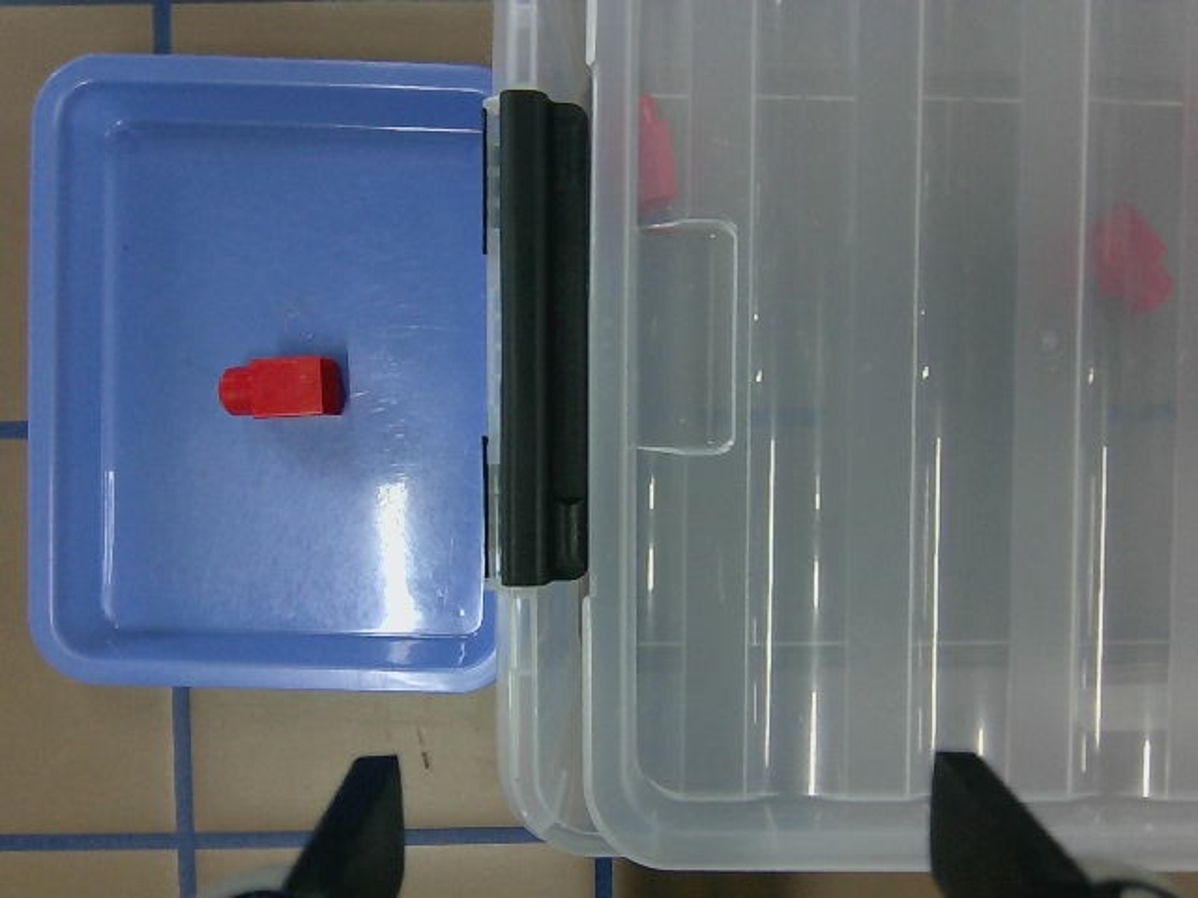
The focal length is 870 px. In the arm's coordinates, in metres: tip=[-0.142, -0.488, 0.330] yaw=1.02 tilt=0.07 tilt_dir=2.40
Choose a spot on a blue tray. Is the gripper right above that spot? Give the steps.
Blue tray: at (238, 210)
Where the gripper would land: (618, 534)
Gap right in the picture ≈ -0.209 m
Gap up in the picture ≈ 0.182 m
Picture right, in the arm's axes = (cos(yaw), sin(yaw)) = (cos(1.02), sin(1.02)) = (0.523, 0.852)
Picture up, in the arm's axes = (-sin(yaw), cos(yaw)) = (-0.852, 0.523)
Move = gap right × picture right + gap up × picture up = -0.209 × (0.523, 0.852) + 0.182 × (-0.852, 0.523) = (-0.264, -0.083) m
New position = tip + move = (-0.142, -0.488) + (-0.264, -0.083) = (-0.406, -0.571) m
Distance to move = √((-0.264)² + (-0.083)²) = 0.277 m
Lined up (within 0.02 m)? 0.277 ≥ 0.02, so no
